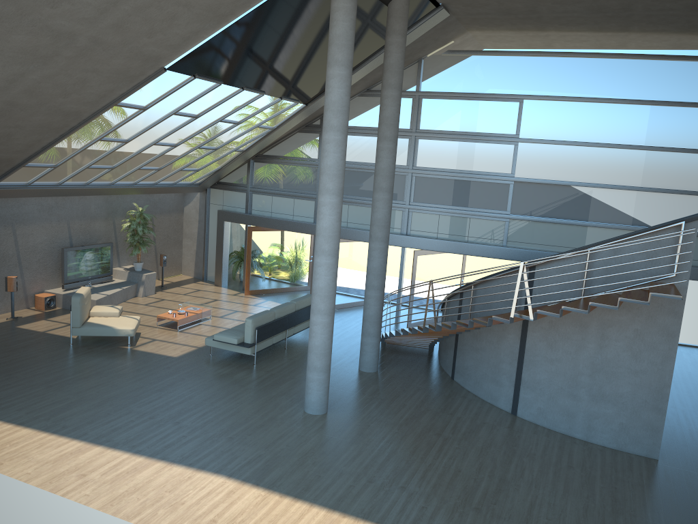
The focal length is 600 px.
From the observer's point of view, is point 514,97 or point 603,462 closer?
point 603,462

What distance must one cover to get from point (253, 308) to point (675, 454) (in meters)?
10.2

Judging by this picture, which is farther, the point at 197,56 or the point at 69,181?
the point at 69,181

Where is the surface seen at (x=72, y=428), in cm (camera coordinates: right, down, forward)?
(-388, 234, 848)

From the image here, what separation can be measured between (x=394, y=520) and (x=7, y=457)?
489 centimetres

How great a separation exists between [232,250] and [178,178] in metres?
4.25

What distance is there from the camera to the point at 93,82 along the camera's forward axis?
942 centimetres

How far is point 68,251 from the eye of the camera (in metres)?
14.6

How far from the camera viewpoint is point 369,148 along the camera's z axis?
50.4ft

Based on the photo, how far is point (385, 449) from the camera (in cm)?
858

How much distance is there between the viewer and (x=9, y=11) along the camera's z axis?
23.0 feet

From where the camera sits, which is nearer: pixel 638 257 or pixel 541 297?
pixel 638 257

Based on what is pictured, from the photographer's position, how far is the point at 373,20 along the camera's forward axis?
36.6 ft

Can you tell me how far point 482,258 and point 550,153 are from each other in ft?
48.2

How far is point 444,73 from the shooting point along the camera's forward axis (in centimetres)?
1438

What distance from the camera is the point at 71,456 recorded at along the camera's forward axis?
25.4 feet

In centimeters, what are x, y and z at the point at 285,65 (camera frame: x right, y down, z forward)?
(-122, -377, 1158)

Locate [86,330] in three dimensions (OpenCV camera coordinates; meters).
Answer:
(-5.14, 1.34, 11.83)

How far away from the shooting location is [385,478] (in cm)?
778

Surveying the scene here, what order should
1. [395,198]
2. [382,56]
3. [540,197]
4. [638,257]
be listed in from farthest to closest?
[395,198], [540,197], [382,56], [638,257]

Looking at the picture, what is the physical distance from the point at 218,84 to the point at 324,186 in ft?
12.2

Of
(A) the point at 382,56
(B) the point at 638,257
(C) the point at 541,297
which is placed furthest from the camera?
(A) the point at 382,56

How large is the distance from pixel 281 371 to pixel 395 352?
284 cm
